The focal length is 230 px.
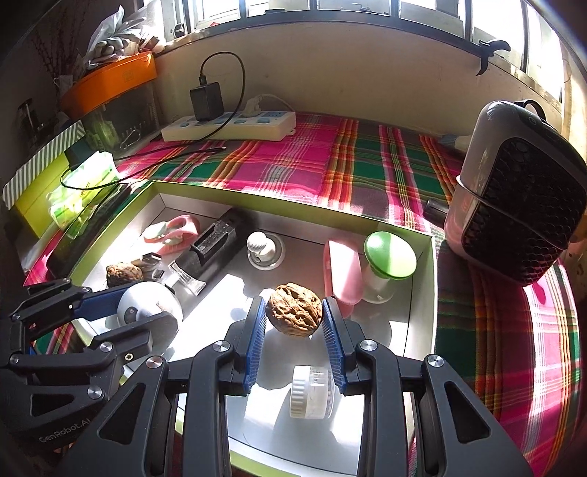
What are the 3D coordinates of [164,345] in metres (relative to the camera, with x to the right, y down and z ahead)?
(-0.078, 0.061, 0.112)

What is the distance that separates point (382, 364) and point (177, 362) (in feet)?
0.250

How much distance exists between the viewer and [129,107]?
13.11 inches

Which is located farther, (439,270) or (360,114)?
(360,114)

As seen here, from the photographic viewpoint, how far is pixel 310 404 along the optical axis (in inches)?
3.08

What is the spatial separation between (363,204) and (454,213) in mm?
83

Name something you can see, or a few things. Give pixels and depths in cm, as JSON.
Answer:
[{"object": "small white jar", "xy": [312, 390], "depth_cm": 8.1}, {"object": "pink holder", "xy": [341, 273], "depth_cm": 12.3}]

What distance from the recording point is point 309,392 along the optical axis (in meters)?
0.081

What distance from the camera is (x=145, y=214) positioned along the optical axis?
0.606ft

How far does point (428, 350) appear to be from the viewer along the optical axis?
82 millimetres

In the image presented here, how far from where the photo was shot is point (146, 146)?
1.197ft

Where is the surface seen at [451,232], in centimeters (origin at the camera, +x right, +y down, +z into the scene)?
(12.4, -1.1, 14.4)

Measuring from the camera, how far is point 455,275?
14.2 cm

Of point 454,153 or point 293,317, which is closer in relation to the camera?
point 293,317

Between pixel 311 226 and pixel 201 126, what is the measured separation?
0.298m

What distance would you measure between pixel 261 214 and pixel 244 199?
0.055ft

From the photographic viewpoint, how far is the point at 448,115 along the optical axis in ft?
0.926

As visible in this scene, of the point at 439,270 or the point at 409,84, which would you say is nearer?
the point at 439,270
